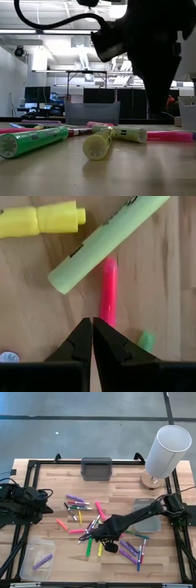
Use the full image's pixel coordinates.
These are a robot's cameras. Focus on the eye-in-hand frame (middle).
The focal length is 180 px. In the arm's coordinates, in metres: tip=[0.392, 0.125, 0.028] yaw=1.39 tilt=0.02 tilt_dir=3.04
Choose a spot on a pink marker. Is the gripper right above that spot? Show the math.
Pink marker: at (108, 292)
Where the gripper would land: (89, 303)
Error right in the picture ≈ 0.013 m
Error up in the picture ≈ 0.012 m
Picture right, in the arm's axes = (cos(yaw), sin(yaw)) = (cos(1.39), sin(1.39)) = (0.180, 0.984)
Picture up, in the arm's axes = (-sin(yaw), cos(yaw)) = (-0.984, 0.180)
Move = error right * picture right + error up * picture up = 0.013 * (0.180, 0.984) + 0.012 * (-0.984, 0.180) = (-0.009, 0.015) m
Goal = tip + move = (0.392, 0.125) + (-0.009, 0.015) = (0.383, 0.140) m
Distance to move = sqrt((-0.009)^2 + 0.015^2) = 0.017 m
Lined up (within 0.02 m)? 0.017 < 0.02, so yes
